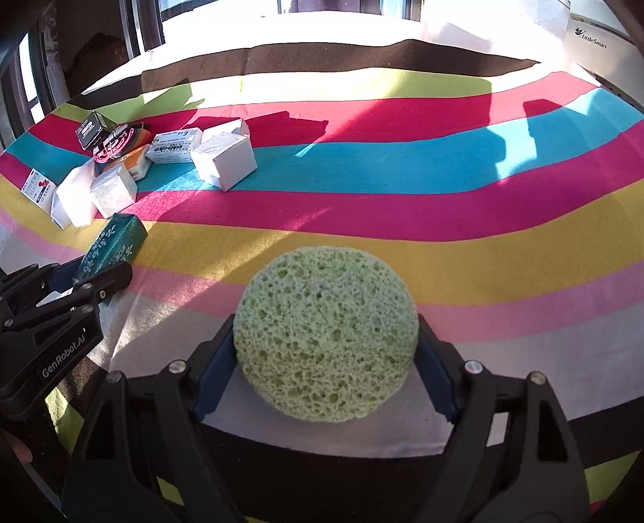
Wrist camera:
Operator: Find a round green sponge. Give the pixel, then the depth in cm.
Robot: (326, 334), 9.5 cm
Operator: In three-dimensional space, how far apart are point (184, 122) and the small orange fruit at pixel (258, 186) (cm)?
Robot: can't see any small orange fruit
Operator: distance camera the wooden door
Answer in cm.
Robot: not in view
